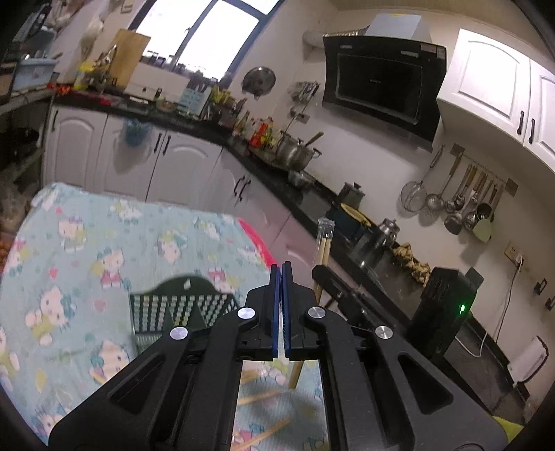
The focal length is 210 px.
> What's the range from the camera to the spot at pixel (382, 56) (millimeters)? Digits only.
830
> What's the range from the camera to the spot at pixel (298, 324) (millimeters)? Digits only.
75
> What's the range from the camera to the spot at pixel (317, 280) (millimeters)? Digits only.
211
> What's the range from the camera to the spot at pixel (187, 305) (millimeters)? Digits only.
307
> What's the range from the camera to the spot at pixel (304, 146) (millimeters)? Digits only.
1184
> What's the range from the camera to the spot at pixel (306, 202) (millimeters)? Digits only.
918
